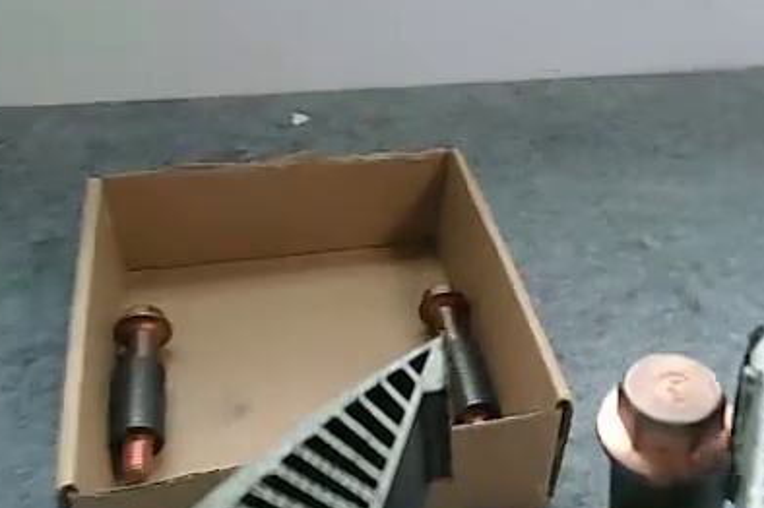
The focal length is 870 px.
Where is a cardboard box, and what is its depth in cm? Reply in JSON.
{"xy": [289, 270], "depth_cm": 38.7}
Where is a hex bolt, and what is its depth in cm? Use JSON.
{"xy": [142, 332], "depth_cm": 33.1}
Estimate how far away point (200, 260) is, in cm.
38.2
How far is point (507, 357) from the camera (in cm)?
32.2
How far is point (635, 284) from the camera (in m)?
0.41
